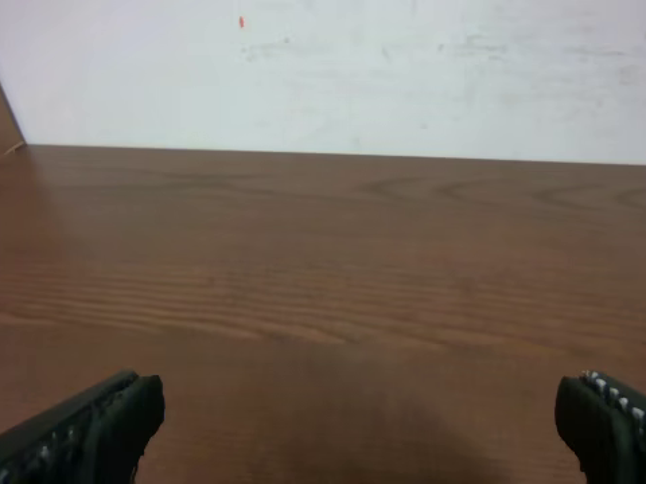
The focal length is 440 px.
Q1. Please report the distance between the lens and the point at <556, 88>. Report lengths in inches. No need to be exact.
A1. 20 in.

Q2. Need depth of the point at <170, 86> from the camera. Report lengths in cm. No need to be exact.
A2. 60 cm.

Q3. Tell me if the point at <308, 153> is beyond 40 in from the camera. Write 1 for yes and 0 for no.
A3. 0

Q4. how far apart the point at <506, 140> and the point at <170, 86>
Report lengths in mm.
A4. 454 mm.

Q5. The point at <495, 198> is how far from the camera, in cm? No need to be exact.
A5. 49 cm.

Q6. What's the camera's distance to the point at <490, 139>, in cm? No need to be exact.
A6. 56 cm.

